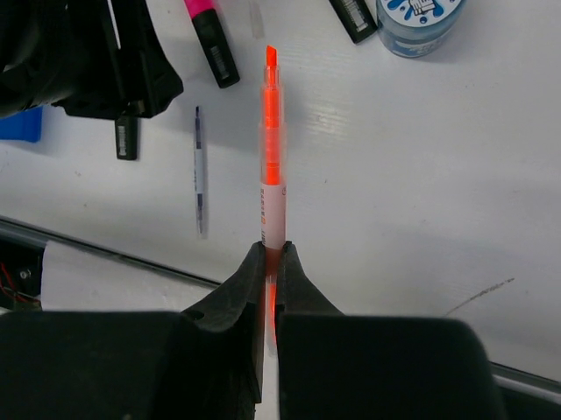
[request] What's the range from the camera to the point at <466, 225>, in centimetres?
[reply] 31.6
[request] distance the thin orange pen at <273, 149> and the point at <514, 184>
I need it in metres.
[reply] 0.274
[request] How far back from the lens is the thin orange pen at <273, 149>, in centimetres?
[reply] 11.9
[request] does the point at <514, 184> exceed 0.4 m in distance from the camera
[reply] No.
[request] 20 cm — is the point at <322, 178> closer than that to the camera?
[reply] No.
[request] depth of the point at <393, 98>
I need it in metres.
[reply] 0.316
